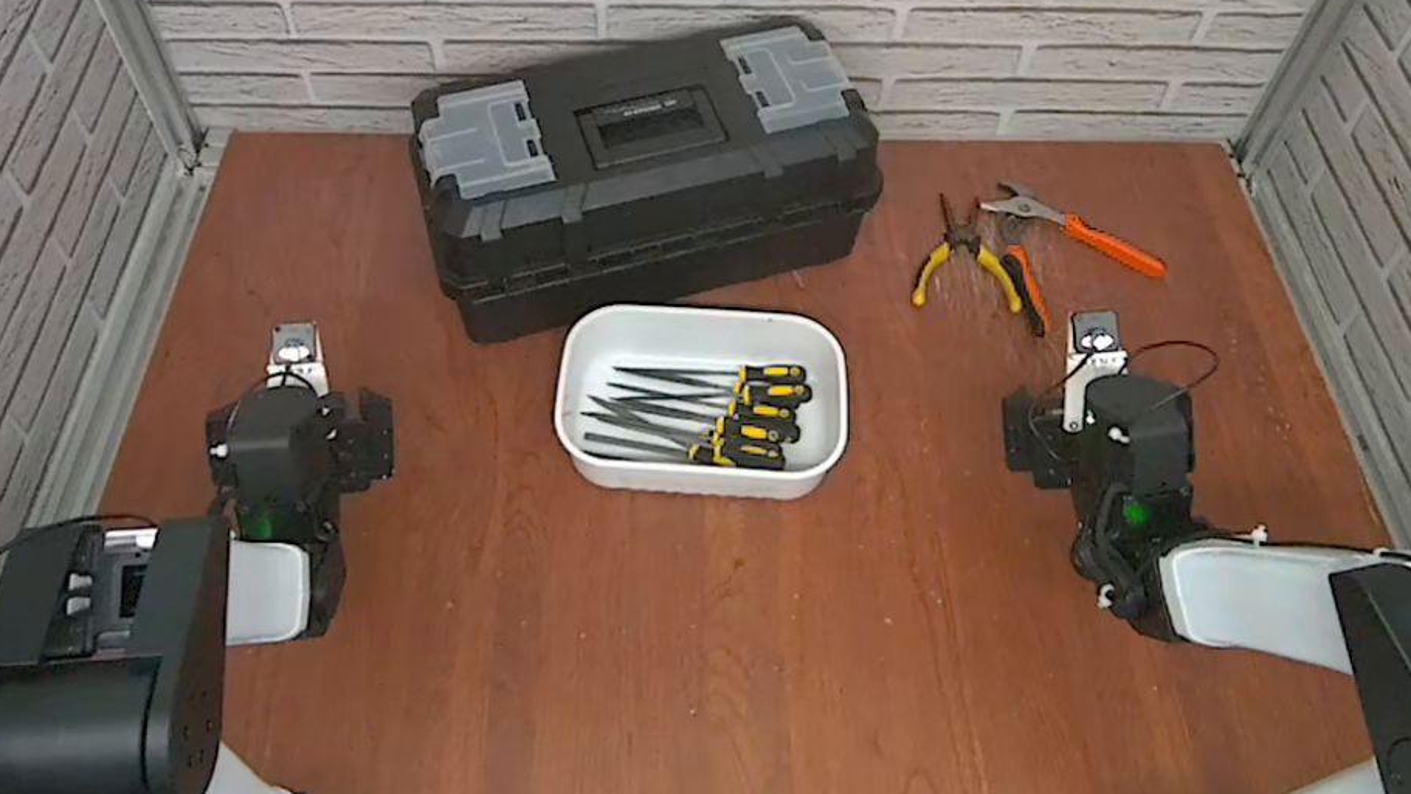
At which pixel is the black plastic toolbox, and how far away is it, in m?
(731, 157), 0.980 m
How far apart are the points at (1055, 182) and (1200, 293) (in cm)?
18.7
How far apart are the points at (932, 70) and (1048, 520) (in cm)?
49.2
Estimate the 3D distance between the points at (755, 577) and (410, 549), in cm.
28.8
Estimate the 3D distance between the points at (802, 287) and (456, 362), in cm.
34.3
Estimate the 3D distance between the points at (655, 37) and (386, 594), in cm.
60.1
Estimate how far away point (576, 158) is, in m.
0.972
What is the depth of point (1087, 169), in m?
1.215
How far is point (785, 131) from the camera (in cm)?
99.7
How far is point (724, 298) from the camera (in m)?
1.098
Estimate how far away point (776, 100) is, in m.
1.020
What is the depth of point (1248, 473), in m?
0.985
